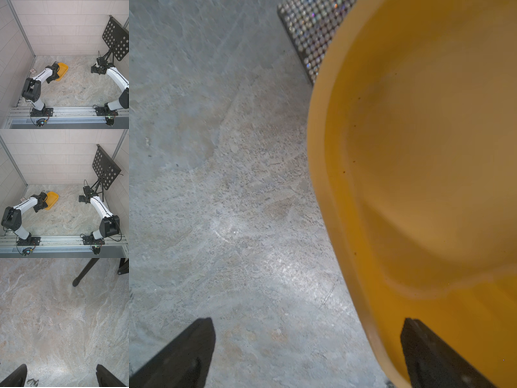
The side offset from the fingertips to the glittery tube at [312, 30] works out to 2mm to the right.
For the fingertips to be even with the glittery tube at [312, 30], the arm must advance 83mm.
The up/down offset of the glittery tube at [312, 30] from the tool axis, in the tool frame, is 113mm up.
